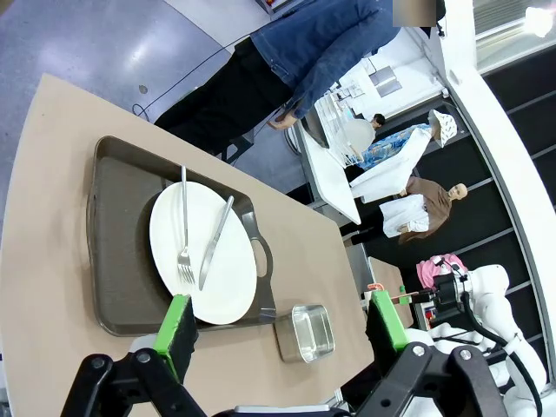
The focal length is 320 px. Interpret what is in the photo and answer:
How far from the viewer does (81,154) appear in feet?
1.27

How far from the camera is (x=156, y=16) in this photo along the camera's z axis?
2.18 meters

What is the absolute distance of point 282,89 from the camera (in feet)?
3.63

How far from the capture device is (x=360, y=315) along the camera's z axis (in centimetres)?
114.5

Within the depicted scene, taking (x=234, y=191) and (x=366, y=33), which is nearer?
(x=234, y=191)

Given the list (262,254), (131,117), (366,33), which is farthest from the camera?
(366,33)

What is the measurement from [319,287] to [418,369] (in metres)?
0.85

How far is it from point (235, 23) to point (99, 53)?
6.325 feet

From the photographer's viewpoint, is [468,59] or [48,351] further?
[468,59]

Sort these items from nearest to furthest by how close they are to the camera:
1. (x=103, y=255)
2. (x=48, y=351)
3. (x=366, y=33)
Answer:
(x=48, y=351)
(x=103, y=255)
(x=366, y=33)

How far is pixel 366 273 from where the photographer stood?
216.8 cm

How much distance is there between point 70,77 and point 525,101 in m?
4.93

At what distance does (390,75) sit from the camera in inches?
162.63

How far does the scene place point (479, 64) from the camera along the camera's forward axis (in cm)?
357.7

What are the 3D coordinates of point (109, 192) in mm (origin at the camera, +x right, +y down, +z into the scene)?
(-242, -30, 413)

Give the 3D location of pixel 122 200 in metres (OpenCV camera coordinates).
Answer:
(-0.228, -0.020, 0.429)

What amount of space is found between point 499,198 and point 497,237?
1.697ft

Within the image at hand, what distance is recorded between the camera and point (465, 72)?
377.6 cm

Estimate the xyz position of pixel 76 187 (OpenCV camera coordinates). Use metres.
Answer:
(-0.270, -0.035, 0.365)

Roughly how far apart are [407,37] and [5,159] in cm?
472.5

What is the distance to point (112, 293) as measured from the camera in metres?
0.36

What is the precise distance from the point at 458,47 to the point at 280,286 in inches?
165.52
